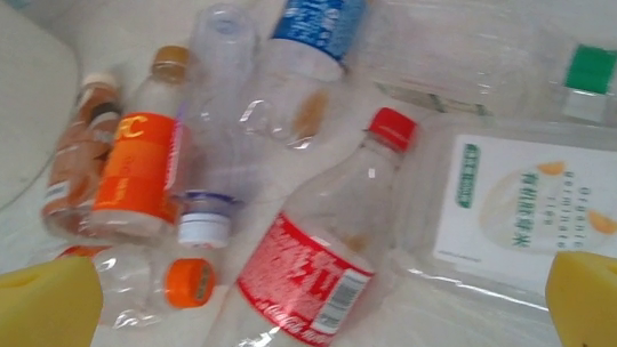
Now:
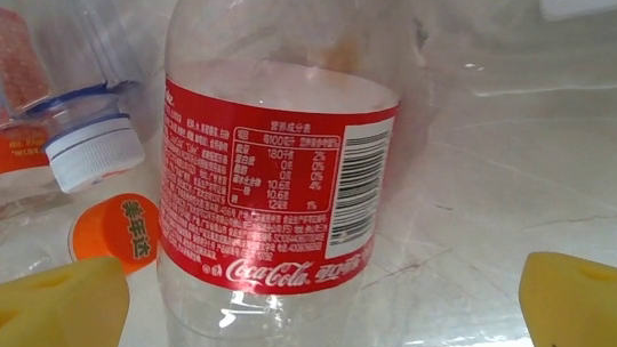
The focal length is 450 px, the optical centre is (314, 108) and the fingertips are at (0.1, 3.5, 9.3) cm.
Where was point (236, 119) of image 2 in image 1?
[307, 243]
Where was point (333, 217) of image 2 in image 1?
[323, 307]
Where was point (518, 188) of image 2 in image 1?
out of view
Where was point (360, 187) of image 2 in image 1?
[341, 301]
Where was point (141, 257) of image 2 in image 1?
[198, 299]
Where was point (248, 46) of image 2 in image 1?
[322, 217]
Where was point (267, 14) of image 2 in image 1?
[337, 207]
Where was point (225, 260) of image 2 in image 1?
[270, 303]
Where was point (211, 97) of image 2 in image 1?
[300, 230]
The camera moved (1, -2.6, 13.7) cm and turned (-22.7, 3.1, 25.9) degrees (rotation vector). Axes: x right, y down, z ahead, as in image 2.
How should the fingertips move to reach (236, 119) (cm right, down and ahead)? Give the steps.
In image 1: (307, 243)
Lens distortion: small
With the camera's turn undone = (307, 243) rotated by (22.7, -3.1, -25.9) degrees = (302, 62)
Disparity in x = 302 - 236 = 66 px
Pixels from centre = 302 - 314 = -12 px
Depth = (focal length · move right - pixels from centre · move ahead) / disparity = (450 · 1 - (-12) · 13.7) / 66 = (450 - (-164.4)) / 66 = 614.4 / 66 = 9.3 cm
Right of the camera = (x - centre x) · depth / focal length = (236 - 314) · 9.3 / 450 = -1.6 cm
Down from the camera = (y - centre y) · depth / focal length = (119 - 108) · 9.3 / 450 = 0.2 cm
From the fingertips = (right, down, depth) - fingertips = (-1.6, 0.2, 9.3) - (0.1, 3.5, 9.3) = (-1.7, -3.3, 0.0) cm
Between the fingers? no
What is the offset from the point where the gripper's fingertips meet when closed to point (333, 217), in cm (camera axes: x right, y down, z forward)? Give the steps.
In image 1: (323, 307)
Lens distortion: small
With the camera's turn undone = (323, 307) rotated by (22.7, -3.1, -25.9) degrees = (340, 106)
Disparity in y = 106 - 217 = -111 px
Pixels from centre = 106 - 108 = -2 px
Depth = (focal length · move down - pixels from centre · move ahead) / disparity = (450 · (-2.6) - (-2) · 13.7) / (-111) = (-1170 - (-27.4)) / (-111) = -1142.6 / (-111) = 10.3 cm
Right of the camera = (x - centre x) · depth / focal length = (333 - 314) · 10.3 / 450 = 0.4 cm
Down from the camera = (y - centre y) · depth / focal length = (217 - 108) · 10.3 / 450 = 2.5 cm
From the fingertips = (right, down, depth) - fingertips = (0.4, 2.5, 10.3) - (0.1, 3.5, 9.3) = (0.3, -1.0, 1.0) cm
Between the fingers? maybe
